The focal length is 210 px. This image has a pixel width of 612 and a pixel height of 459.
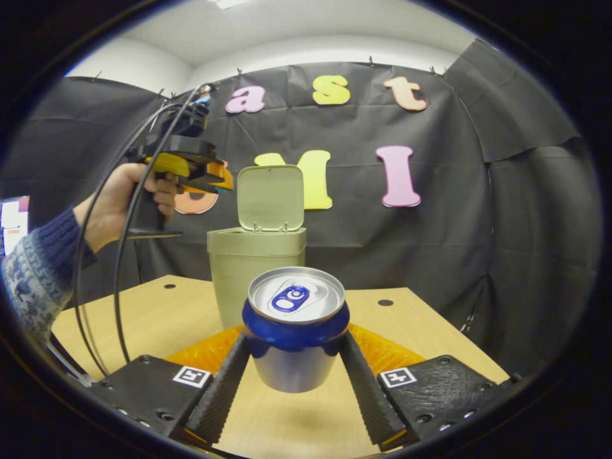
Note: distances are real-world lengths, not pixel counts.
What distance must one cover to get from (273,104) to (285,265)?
0.956 metres

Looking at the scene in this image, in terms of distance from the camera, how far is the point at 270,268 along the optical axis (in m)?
0.375

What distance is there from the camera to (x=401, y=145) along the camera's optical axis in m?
0.737

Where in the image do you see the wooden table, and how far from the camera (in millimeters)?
[155, 322], 405 millimeters

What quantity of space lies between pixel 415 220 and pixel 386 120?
21.02 inches

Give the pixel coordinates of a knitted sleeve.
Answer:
(37, 275)

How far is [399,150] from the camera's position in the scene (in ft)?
2.413

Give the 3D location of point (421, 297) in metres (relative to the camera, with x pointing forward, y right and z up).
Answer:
(0.750, 0.511, -0.333)

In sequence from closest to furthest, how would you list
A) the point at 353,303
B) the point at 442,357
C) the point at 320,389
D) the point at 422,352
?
the point at 442,357, the point at 320,389, the point at 422,352, the point at 353,303

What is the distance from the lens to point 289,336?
3.48 inches

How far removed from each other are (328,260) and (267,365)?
28.66 inches

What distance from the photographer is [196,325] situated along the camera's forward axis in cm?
44.4

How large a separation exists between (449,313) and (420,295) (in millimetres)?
222

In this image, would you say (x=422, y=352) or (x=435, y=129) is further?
(x=435, y=129)

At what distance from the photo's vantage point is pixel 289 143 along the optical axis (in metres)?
0.864

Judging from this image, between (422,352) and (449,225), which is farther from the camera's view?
(449,225)

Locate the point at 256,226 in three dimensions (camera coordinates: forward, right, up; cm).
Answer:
(56.9, -14.0, 1.0)

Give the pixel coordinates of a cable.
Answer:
[78, 255]

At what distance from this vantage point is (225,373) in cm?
6.8

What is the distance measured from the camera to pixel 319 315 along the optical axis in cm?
9.4
